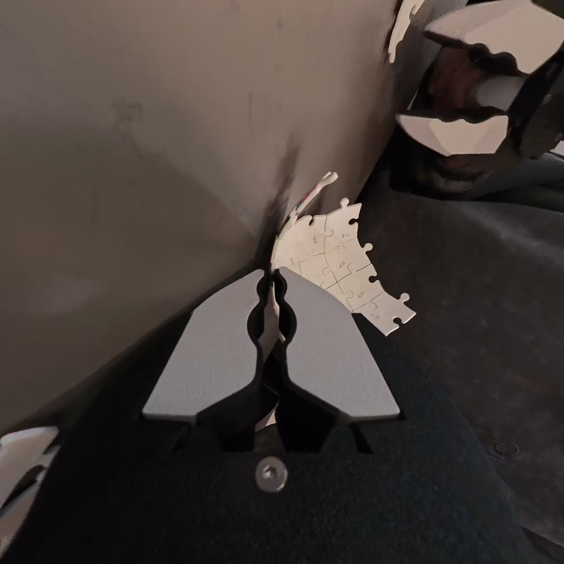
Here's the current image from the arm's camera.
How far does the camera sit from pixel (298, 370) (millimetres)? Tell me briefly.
73 millimeters, roughly.
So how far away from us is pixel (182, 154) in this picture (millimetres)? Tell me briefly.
Maybe 65 millimeters.
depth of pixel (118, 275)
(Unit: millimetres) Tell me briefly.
Close to 65 millimeters.
